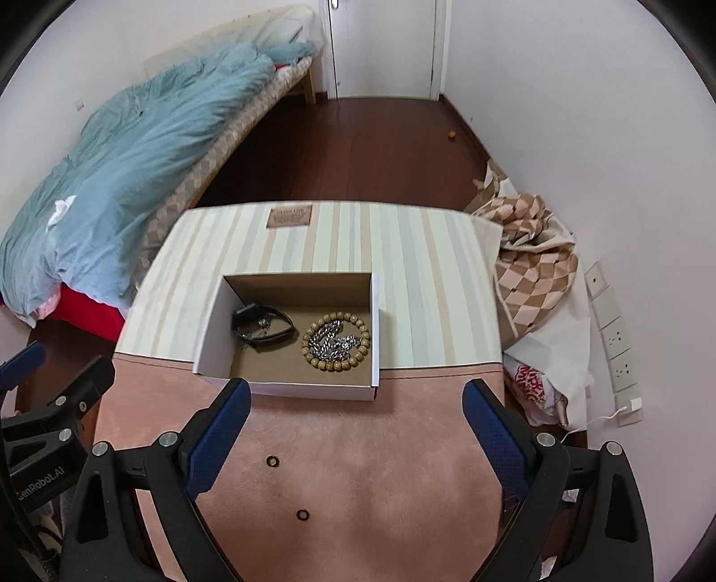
Tell me which of the checkered bag at (x=533, y=278) and the spot at (x=393, y=484) sits nearer to the lens.
A. the spot at (x=393, y=484)
B. the checkered bag at (x=533, y=278)
A. the spot at (x=393, y=484)
which one is more distant the open white cardboard box at (x=210, y=323) or the spot at (x=393, y=70)
A. the open white cardboard box at (x=210, y=323)
B. the spot at (x=393, y=70)
B. the spot at (x=393, y=70)
Give an estimate of the distance between the checkered bag at (x=533, y=278) and the pink mat at (x=358, y=470).
A. 195 centimeters
B. 114 centimeters
C. 66 centimeters
C. 66 centimeters
The pink mat at (x=358, y=470) is less than 10 centimeters from camera, true?
A. Yes
B. No
B. No
How far does the camera sit from the spot at (x=270, y=418)?
A. 28 centimeters
B. 20 centimeters
C. 10 centimeters
D. 14 centimeters
A. 28 centimeters
In the actual world, the open white cardboard box at (x=210, y=323) is how far from the spot at (x=393, y=70)?
A. 484 centimeters
B. 234 centimeters
B. 234 centimeters
